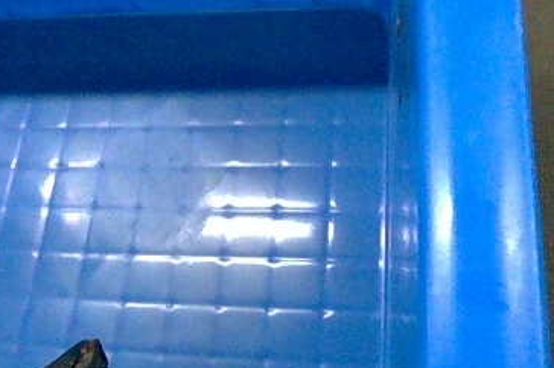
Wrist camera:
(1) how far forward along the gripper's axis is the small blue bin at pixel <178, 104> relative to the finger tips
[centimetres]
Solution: 19.3
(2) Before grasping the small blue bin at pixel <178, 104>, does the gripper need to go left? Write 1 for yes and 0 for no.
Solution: 1
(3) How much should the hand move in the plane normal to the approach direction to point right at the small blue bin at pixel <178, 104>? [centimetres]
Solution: left: 6.2, down: 2.5
